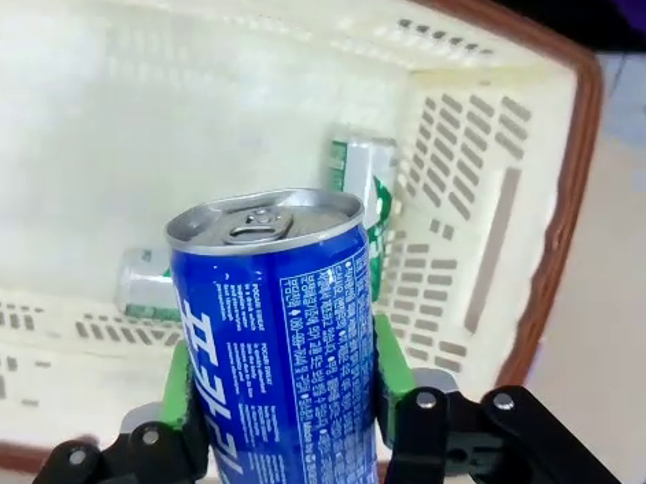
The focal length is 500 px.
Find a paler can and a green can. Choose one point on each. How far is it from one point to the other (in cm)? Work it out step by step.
Paler can: pixel (146, 285), depth ≈ 35.9 cm
Green can: pixel (366, 180), depth ≈ 36.7 cm
Gap across the image ≈ 18.2 cm
Depth gap = 36.7 − 35.9 = 0.8 cm
Straight-line distance = √(gap across the image² + depth gap²) = √(18.2² + 0.8²) = 18.2 cm
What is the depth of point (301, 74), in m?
0.38
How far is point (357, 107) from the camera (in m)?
0.40
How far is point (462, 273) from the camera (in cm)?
30.4
